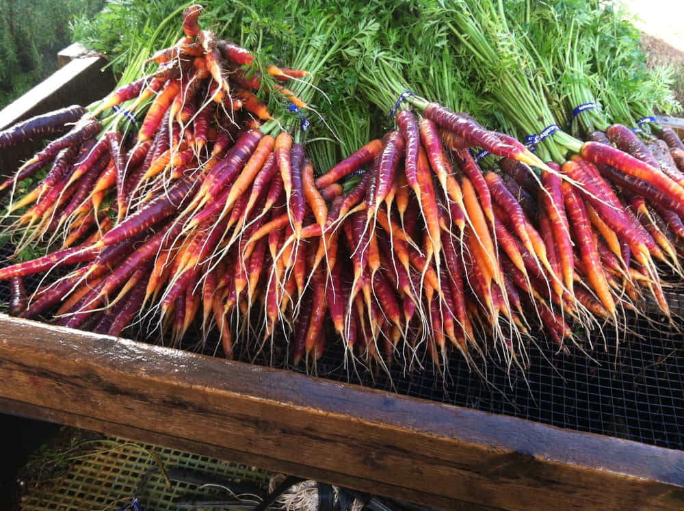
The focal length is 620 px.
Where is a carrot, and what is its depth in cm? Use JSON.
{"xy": [587, 246], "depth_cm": 70.7}
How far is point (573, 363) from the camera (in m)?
0.710
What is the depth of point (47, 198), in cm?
75.0
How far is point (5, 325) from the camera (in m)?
0.603
